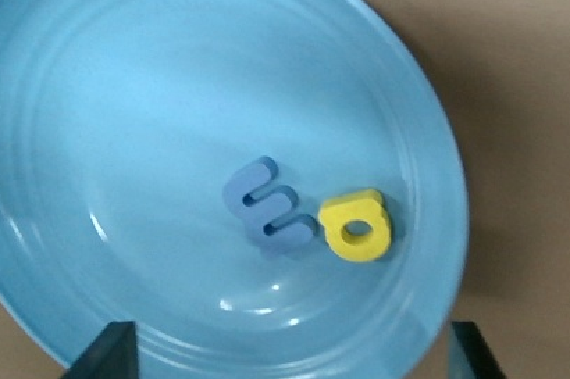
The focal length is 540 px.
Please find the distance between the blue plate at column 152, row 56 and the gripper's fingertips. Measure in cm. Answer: 11.2
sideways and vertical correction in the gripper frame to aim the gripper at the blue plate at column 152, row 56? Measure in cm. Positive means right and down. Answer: [-5.5, -8.7]
